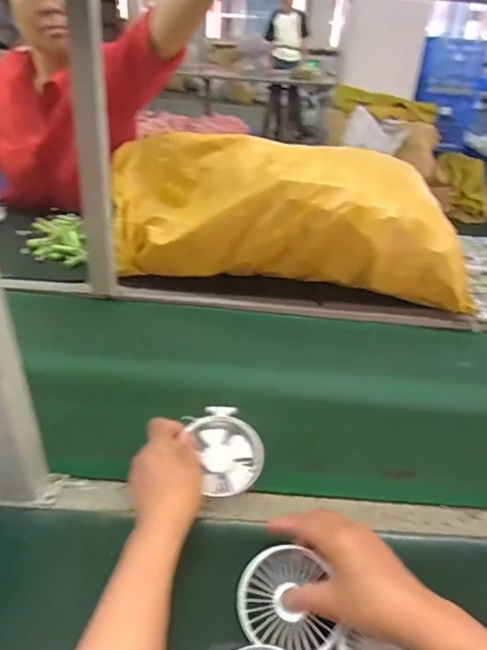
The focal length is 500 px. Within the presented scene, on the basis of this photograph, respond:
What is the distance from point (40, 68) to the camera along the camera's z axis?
1.024 meters

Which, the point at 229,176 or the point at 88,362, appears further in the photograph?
the point at 229,176

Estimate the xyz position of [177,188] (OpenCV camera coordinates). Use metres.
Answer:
(-0.123, -0.257, 0.932)

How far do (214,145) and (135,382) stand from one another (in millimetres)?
464

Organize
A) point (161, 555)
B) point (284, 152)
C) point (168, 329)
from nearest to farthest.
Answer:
point (161, 555), point (168, 329), point (284, 152)

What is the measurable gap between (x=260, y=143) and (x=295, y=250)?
21.8 centimetres

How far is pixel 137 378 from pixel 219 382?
4.64 inches

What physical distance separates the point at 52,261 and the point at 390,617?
0.819 m

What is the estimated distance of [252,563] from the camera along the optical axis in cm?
44.8

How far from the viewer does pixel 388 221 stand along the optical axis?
82.4 cm

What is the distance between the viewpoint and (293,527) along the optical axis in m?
0.436

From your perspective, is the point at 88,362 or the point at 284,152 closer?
the point at 88,362

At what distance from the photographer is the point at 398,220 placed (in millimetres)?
825

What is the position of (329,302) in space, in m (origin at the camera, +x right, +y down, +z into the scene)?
(0.155, -0.042, 0.891)

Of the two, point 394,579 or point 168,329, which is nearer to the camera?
point 394,579

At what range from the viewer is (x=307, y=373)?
74.6cm

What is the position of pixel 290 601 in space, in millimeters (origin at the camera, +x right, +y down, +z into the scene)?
(40, 238, 428)

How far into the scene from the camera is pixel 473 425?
2.221ft

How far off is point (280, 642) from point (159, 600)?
11.0 centimetres

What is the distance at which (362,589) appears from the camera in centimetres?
38.0

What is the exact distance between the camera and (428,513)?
52.8 centimetres

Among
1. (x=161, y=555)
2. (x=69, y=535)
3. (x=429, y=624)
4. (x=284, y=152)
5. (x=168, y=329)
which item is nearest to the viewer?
(x=429, y=624)

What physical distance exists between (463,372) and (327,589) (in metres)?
0.495
